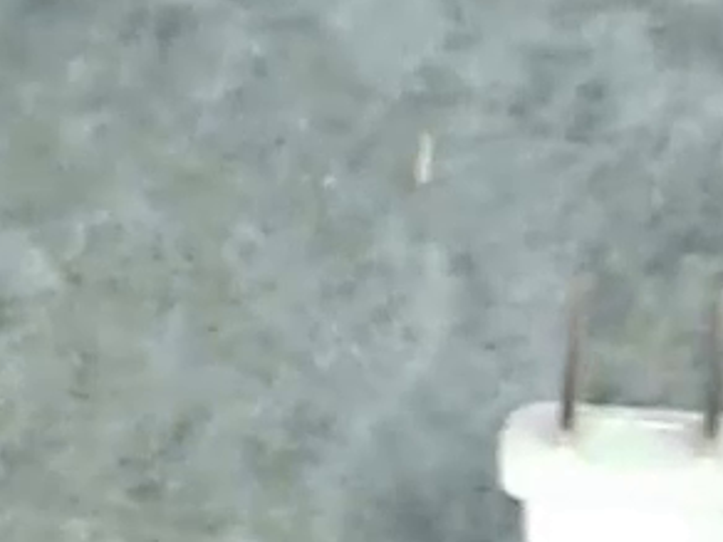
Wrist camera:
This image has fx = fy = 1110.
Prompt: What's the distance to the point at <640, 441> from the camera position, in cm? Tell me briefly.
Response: The point at <640, 441> lies at roughly 10 centimeters from the camera.

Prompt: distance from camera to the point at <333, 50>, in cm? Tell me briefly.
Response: The depth of the point at <333, 50> is 10 centimeters.

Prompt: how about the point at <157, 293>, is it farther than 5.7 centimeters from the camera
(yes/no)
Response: Yes

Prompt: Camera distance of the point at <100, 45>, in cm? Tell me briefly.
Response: Measured from the camera, the point at <100, 45> is 10 centimeters away.

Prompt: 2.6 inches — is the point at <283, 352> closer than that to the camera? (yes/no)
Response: No

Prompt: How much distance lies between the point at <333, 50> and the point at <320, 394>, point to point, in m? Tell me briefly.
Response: The 3D distance between the point at <333, 50> and the point at <320, 394> comes to 0.03 meters.

